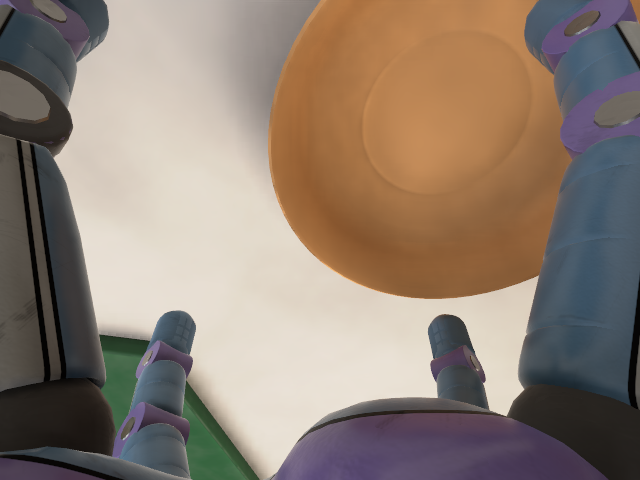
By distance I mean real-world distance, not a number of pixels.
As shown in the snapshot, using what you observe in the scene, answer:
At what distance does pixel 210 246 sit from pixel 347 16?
17.4 cm

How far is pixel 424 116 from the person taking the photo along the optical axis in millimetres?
204

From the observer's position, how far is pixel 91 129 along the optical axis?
21.6 cm

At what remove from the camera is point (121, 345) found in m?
0.326

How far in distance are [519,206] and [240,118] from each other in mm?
173

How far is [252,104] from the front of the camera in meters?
0.207

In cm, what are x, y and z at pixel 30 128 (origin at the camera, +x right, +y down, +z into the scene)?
(-5.4, -2.1, 7.0)

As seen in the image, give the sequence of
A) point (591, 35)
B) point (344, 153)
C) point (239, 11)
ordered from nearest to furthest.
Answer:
point (591, 35)
point (239, 11)
point (344, 153)

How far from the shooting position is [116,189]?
240mm

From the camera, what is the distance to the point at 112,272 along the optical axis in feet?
0.936

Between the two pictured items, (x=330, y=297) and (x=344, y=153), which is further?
(x=330, y=297)

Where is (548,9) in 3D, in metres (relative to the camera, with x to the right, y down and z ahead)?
(0.068, -0.068, 0.111)

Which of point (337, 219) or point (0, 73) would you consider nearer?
point (0, 73)

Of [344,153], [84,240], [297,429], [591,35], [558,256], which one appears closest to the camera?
[558,256]

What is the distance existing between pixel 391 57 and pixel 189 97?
0.109 metres

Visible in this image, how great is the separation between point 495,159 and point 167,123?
0.624ft

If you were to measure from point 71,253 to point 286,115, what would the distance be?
0.400 feet

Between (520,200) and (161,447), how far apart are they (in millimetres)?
223

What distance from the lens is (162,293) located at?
11.79 inches

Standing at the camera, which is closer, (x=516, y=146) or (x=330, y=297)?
(x=516, y=146)

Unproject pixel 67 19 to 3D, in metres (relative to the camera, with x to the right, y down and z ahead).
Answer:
(-0.067, -0.058, 0.099)

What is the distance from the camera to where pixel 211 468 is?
1.523ft

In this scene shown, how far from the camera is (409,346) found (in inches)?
13.49
